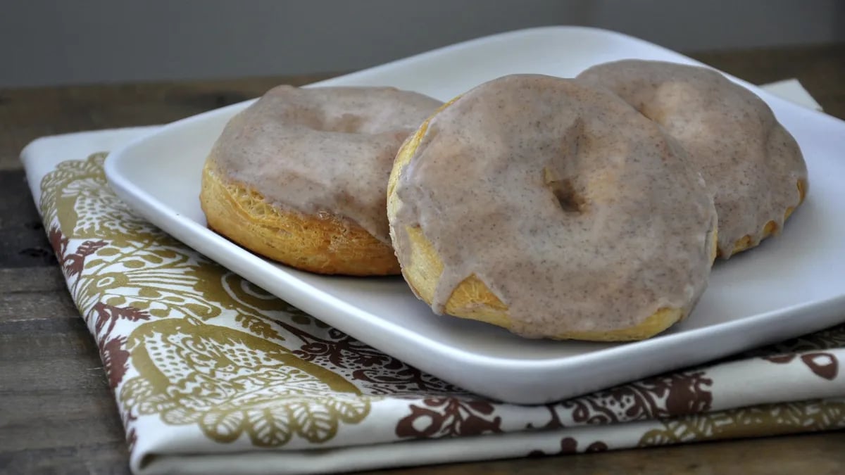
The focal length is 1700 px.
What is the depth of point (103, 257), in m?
0.519
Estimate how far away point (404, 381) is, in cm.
46.3
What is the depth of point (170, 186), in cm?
56.4
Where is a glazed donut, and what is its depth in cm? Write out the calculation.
Location: (550, 214)
Edges: (393, 173), (712, 255)
Apparent size = √((712 − 393)² + (255 − 173)²) = 329 px
True size ≈ 8.8 cm
Depth = focal length × true size ÷ apparent size = 1700 × 8.8 ÷ 329 = 45.5 cm
